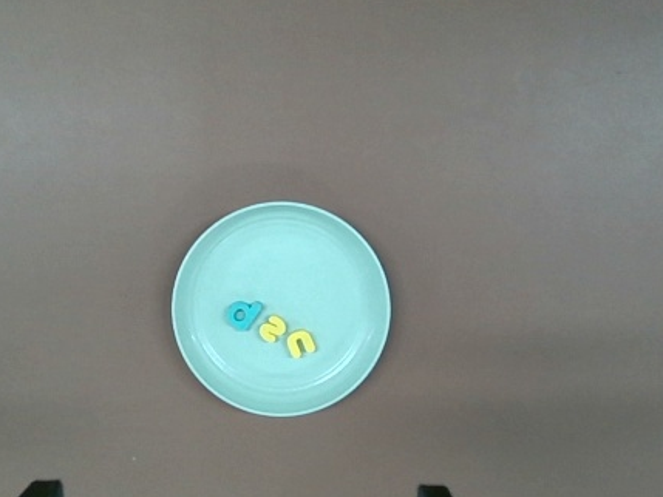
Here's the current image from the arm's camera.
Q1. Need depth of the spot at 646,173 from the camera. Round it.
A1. 58 cm.

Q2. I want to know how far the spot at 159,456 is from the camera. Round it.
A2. 57 cm.

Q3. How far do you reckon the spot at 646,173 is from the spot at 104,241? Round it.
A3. 51 cm.

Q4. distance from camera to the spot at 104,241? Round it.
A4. 55 cm.

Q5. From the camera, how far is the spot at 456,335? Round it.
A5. 58 cm.

